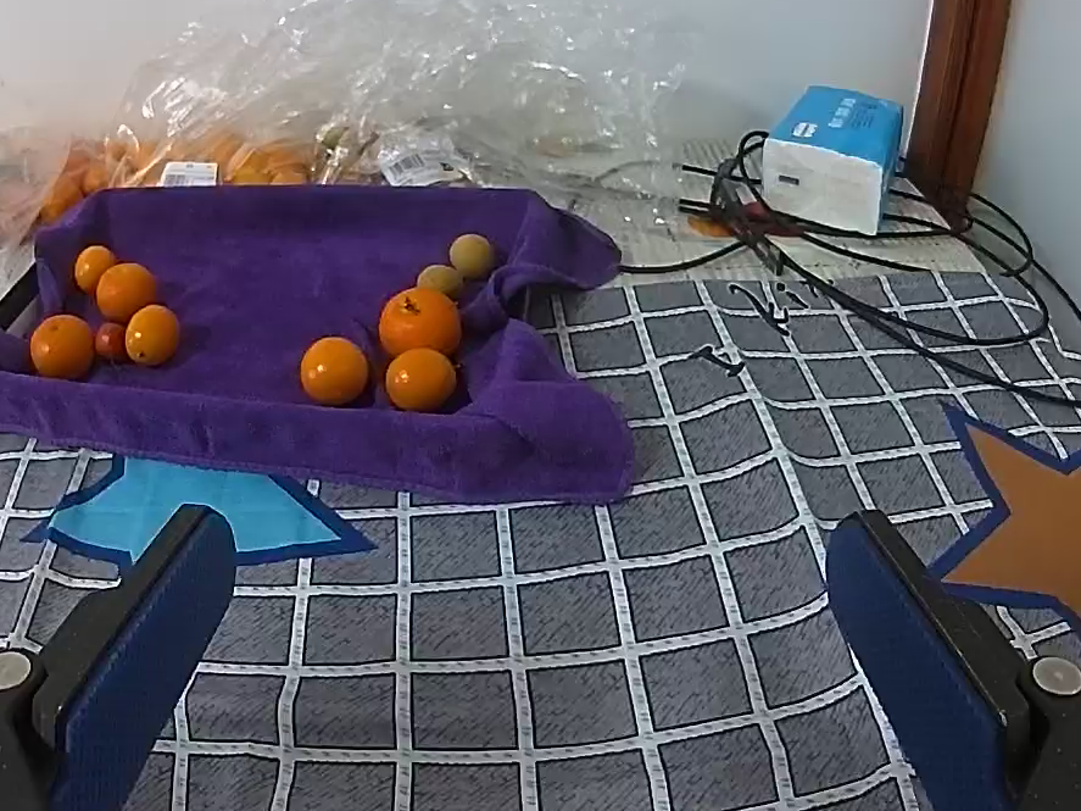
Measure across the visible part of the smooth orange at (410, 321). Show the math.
Real span ≈ 4.0 cm
Opposite edges: (379, 323), (459, 320)
Apparent span = √((459 − 379)² + (323 − 320)²) = 80 px
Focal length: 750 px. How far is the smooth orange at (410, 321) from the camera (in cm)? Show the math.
Distance from the camera = focal length × real span / apparent span = 750 × 4.0 / 80 = 37.5 cm
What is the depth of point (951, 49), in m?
0.552
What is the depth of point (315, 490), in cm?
32.3
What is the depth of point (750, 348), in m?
0.390
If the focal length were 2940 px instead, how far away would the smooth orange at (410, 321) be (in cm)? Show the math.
Distance from the camera = focal length × real span / apparent span = 2940 × 4.0 / 80 = 147.0 cm
